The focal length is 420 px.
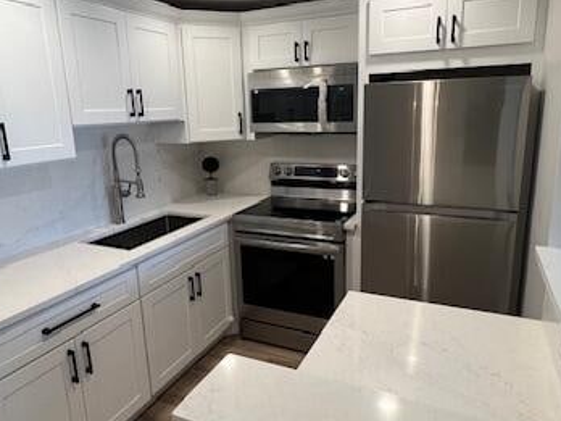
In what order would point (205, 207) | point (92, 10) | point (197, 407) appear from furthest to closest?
point (205, 207)
point (92, 10)
point (197, 407)

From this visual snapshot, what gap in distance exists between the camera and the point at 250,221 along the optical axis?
9.08ft

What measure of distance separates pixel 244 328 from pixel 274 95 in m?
1.63

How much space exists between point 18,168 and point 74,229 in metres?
0.47

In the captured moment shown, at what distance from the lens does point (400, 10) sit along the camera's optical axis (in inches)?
87.8

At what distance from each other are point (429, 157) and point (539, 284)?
760 mm

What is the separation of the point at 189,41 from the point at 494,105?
190 centimetres

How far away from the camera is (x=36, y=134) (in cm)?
191

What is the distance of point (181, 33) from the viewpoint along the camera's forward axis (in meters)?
2.74

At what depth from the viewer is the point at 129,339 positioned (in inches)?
82.8

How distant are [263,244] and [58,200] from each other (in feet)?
4.04

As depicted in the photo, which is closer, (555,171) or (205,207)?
(555,171)

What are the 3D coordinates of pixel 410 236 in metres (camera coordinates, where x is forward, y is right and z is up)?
(2.21, 0.68, -0.13)

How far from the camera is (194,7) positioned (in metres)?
3.01

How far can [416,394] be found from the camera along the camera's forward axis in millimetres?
1007

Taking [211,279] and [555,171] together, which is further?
[211,279]

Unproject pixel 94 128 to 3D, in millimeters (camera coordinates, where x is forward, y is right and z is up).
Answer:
(2544, -1129, 501)

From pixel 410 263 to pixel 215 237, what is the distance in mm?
1228

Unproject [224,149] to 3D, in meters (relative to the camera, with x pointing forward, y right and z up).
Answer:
(3.42, -0.45, 0.50)

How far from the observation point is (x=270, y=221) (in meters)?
2.70

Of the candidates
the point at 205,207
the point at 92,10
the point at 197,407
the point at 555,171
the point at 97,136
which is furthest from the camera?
the point at 205,207

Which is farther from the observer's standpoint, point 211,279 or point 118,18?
point 211,279

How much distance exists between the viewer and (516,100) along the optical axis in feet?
6.17
